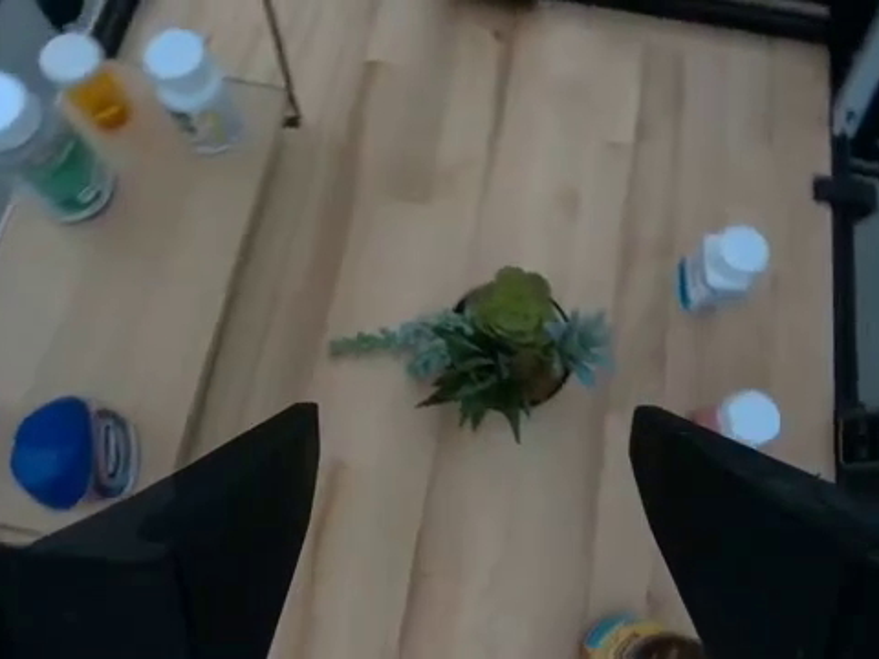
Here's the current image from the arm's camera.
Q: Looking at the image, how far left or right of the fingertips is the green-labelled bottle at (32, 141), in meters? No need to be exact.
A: 0.29m to the left
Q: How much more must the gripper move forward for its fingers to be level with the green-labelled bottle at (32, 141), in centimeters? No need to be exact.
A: 33cm
